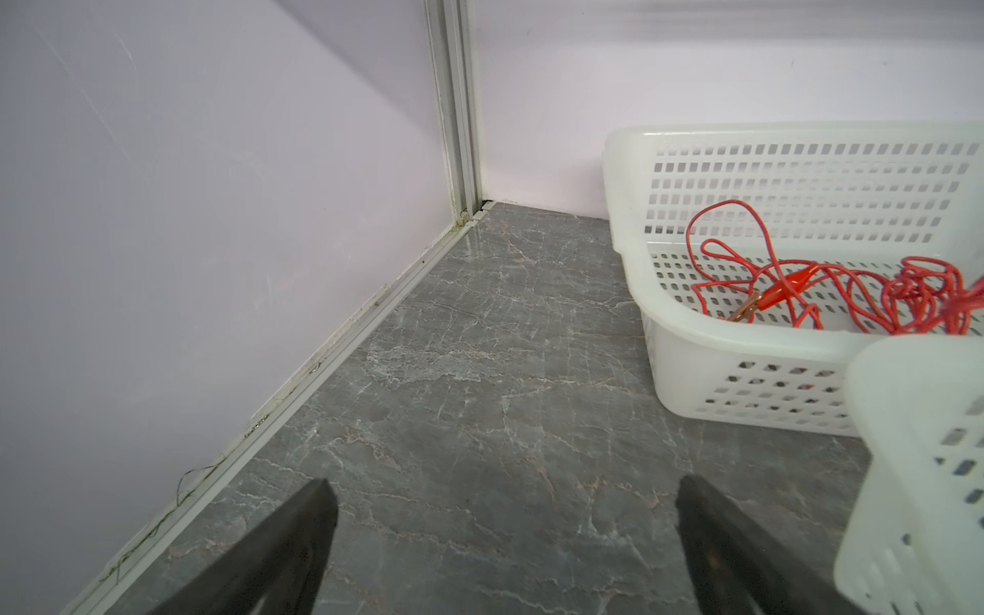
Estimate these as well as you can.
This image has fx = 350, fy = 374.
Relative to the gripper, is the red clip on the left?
No
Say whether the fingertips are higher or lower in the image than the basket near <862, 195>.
The fingertips are lower in the image.
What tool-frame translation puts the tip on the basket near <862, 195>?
The fingertips need to go 13.0 inches to the right, 1.2 inches up and 9.9 inches forward.
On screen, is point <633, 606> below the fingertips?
Yes.
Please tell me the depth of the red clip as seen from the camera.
Roughly 9.7 inches.
